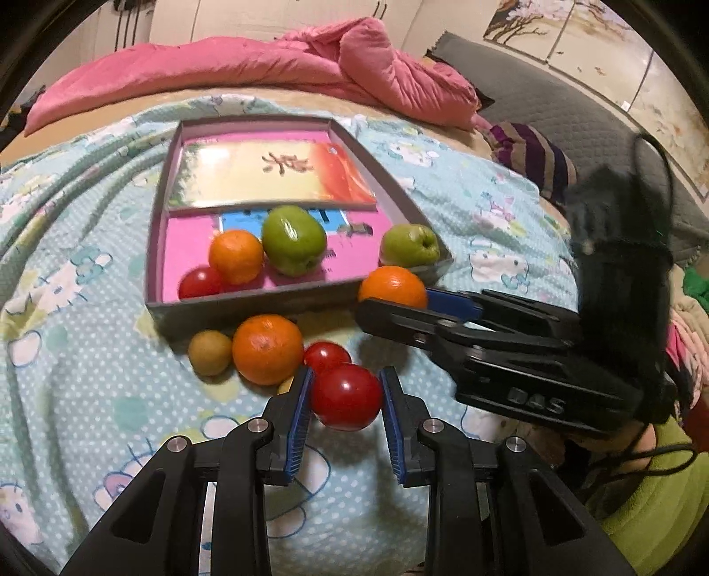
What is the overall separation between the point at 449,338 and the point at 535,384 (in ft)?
0.138

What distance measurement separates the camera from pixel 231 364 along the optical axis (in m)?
0.146

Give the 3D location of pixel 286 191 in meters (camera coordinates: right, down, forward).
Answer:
(-0.059, -0.105, 0.235)

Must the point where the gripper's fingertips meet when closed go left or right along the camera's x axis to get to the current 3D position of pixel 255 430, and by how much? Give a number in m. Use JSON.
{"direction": "left", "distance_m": 0.029}

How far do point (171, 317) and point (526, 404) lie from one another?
0.559 ft

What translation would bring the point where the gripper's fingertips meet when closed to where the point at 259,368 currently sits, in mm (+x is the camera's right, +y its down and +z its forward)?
(-46, -2, 1)

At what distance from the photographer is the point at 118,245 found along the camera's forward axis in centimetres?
15.5

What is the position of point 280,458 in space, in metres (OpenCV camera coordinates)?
(-0.020, 0.044, 0.067)

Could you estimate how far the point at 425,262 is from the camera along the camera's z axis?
193 millimetres

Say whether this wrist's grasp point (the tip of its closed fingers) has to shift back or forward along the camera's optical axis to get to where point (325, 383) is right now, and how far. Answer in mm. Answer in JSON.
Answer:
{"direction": "back", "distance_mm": 28}

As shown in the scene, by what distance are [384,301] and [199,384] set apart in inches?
4.40

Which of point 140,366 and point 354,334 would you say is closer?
point 140,366

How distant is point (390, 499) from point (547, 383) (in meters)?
0.105

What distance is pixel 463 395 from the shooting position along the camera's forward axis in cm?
8.6

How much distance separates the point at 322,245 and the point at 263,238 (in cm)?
4.1

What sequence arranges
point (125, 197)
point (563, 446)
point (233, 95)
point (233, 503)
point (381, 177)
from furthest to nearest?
1. point (233, 95)
2. point (381, 177)
3. point (125, 197)
4. point (563, 446)
5. point (233, 503)

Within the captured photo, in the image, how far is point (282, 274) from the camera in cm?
19.0

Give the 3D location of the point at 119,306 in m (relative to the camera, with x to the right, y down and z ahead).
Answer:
(-0.150, 0.002, 0.131)

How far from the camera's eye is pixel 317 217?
0.783ft

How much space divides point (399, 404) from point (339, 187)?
23.2 centimetres

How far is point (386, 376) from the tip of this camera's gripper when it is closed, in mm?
27

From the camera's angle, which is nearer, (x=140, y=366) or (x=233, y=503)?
(x=233, y=503)

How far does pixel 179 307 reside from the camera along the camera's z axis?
0.125 meters

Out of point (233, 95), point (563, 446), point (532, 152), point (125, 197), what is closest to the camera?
point (563, 446)

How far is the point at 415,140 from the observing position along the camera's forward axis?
0.471 meters

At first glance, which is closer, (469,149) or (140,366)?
(140,366)

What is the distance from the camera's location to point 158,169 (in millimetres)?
221
